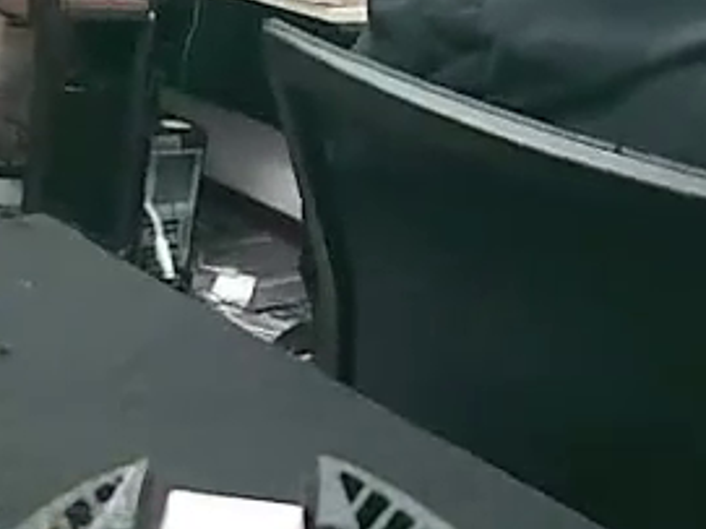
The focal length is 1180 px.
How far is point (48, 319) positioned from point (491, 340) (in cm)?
24.2

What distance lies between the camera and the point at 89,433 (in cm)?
51.4

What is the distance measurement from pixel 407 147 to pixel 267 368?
0.14 metres

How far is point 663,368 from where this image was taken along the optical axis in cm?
61.0

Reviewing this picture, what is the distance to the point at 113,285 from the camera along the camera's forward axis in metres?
0.66

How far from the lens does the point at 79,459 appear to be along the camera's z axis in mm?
493

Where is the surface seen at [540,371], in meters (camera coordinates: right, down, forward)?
(0.103, 0.059, 0.650)

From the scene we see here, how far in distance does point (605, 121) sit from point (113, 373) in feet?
0.94

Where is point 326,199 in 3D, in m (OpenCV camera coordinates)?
(-0.016, -0.039, 0.710)

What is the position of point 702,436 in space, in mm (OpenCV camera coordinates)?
(180, 89, 617)

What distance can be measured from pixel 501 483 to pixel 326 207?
0.783 ft

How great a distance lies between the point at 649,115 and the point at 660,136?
0.01 m

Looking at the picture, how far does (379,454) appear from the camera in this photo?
0.54 metres

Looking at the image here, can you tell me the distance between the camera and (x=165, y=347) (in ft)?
1.98

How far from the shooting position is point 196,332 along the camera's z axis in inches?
24.57

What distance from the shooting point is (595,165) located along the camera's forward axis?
22.56 inches

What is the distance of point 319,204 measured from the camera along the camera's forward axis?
0.72 meters

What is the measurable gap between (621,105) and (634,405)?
0.514ft
